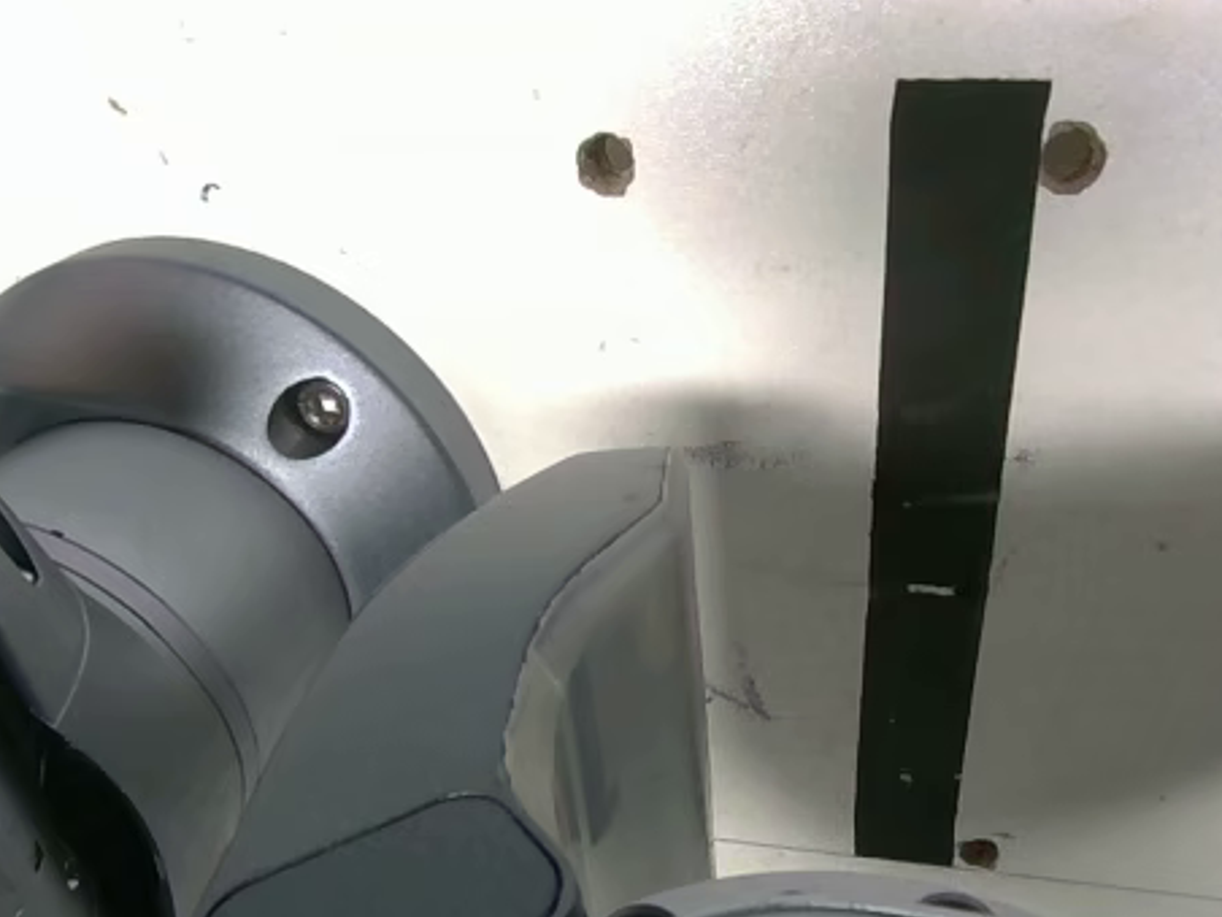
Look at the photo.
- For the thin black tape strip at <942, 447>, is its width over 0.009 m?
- Yes
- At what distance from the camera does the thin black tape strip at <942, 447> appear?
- 0.167 m
